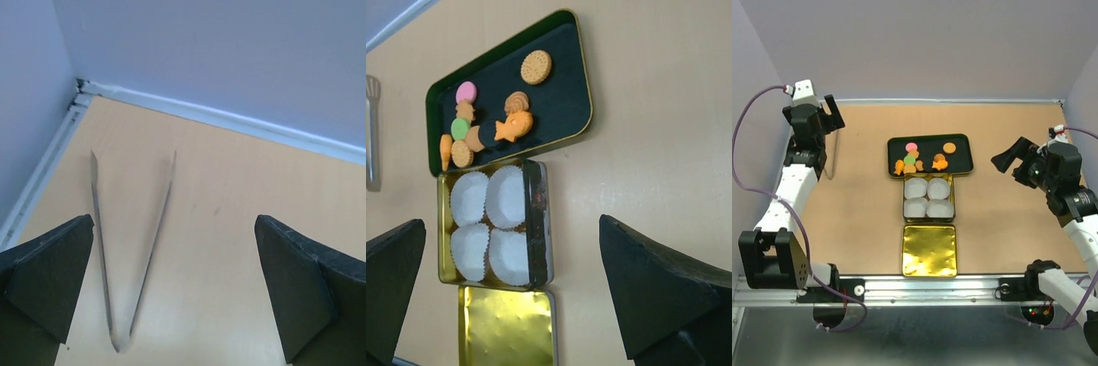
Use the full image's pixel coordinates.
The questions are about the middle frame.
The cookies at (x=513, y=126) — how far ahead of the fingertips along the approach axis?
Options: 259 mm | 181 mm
259 mm
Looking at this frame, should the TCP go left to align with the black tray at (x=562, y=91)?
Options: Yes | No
No
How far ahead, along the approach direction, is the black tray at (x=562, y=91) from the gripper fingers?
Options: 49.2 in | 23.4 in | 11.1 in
11.1 in
